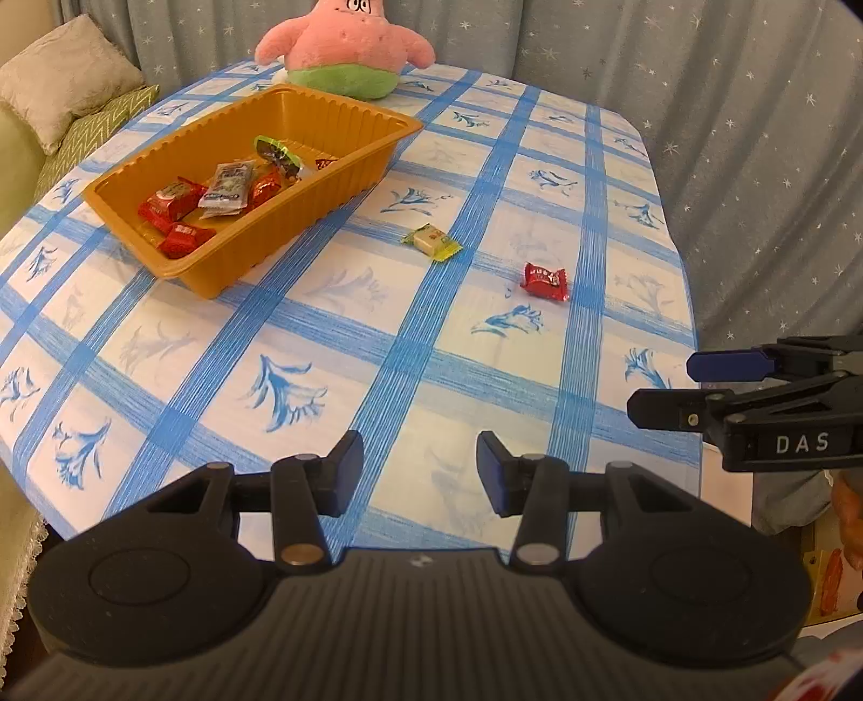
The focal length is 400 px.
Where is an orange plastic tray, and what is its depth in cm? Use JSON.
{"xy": [319, 125], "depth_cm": 39.5}
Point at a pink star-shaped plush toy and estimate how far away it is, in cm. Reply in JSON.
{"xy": [343, 47], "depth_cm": 40.3}
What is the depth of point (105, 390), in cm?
22.4
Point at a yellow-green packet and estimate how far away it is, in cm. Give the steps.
Pixel: (430, 239)
Endpoints: (413, 231), (454, 255)
Size in the image = √((454 − 413)² + (255 − 231)²) = 48 px
Physical size ≈ 3.9 cm
Distance = focal length × physical size / size in the image = 400 × 3.9 / 48 = 32.5 cm
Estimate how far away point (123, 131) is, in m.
0.449
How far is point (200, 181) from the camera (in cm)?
36.4
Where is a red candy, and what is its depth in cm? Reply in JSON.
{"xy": [543, 283], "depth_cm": 29.6}
